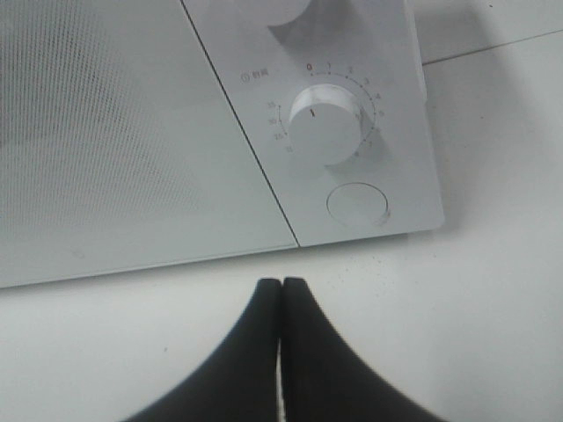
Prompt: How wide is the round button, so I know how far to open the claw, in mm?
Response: A grasp on the round button requires a jaw opening of about 35 millimeters.

